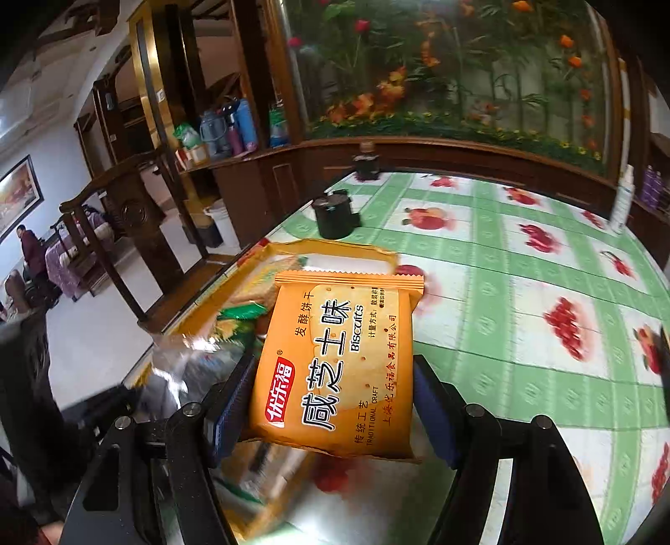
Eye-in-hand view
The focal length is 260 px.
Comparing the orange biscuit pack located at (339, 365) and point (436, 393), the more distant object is the orange biscuit pack located at (339, 365).
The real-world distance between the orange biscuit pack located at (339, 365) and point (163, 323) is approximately 32 inches.
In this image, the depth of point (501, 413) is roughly 6 inches.
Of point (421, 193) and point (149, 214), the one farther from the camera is point (149, 214).
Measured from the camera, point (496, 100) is 31 inches away.
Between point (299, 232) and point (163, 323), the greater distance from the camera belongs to point (163, 323).
